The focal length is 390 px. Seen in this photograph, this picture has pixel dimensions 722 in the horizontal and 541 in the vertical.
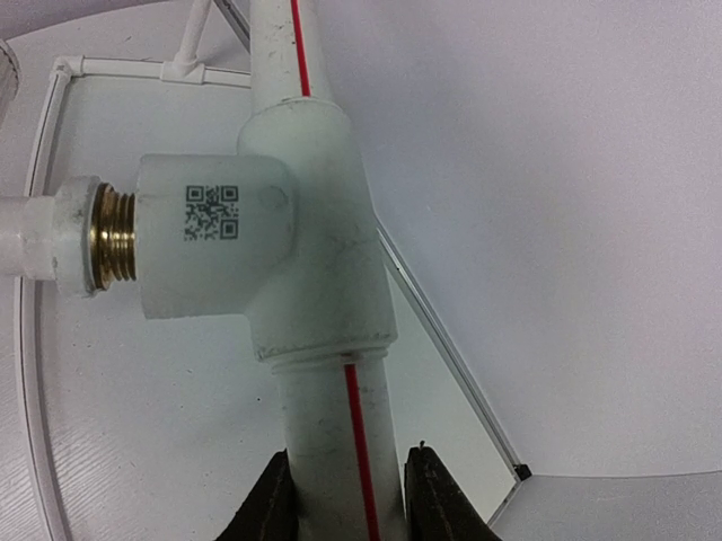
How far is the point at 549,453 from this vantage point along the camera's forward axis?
1.863ft

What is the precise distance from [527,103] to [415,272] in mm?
330

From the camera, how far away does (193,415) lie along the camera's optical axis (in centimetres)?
39.6

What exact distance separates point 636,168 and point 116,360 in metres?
0.602

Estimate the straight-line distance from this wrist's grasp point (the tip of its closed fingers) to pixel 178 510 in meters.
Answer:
0.388

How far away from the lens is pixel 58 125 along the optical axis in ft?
1.327

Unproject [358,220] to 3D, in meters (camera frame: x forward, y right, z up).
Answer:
(0.084, 0.001, 0.011)

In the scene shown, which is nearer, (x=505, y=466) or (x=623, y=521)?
(x=623, y=521)

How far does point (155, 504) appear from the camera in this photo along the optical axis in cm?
33.9

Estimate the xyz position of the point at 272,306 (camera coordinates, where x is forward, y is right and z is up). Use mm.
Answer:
(78, -16, -7)

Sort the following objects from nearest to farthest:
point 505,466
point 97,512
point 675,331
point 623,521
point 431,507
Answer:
point 431,507 < point 97,512 < point 675,331 < point 623,521 < point 505,466

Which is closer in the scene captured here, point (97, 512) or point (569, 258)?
point (97, 512)

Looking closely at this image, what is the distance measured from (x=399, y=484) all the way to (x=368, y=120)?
22.32 inches

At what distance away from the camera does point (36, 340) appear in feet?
1.078

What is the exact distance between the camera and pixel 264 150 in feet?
0.283

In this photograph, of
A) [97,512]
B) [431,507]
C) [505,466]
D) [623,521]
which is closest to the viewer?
[431,507]

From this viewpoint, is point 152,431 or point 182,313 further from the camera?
point 152,431

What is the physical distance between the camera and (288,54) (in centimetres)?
9.9

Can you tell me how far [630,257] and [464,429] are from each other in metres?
0.372

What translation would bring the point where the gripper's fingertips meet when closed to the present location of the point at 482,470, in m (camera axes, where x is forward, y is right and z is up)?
(0.476, 0.215, -0.284)

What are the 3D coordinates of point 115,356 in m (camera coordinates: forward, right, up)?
(0.373, -0.265, -0.096)

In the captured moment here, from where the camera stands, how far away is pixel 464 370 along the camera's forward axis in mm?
625

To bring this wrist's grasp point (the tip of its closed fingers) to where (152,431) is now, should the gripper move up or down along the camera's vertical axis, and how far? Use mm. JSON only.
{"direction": "down", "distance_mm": 126}

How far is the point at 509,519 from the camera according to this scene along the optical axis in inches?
21.32

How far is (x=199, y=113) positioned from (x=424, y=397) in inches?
21.62

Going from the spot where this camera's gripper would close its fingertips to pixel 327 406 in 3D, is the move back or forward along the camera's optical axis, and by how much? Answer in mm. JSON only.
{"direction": "back", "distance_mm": 20}

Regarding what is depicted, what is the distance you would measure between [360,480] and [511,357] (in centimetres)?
55.3
